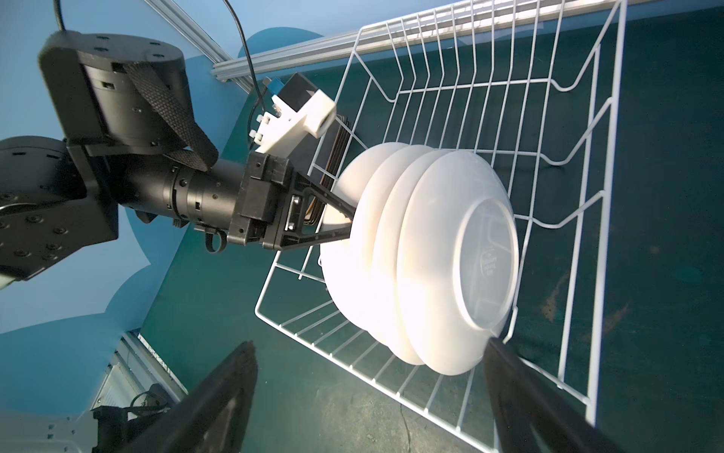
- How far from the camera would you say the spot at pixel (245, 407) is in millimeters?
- approx. 88 mm
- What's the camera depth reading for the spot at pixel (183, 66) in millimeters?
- approx. 170 mm
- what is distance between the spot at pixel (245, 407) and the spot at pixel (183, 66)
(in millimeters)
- approx. 192 mm
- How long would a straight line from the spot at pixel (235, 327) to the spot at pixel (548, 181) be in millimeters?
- approx. 564 mm
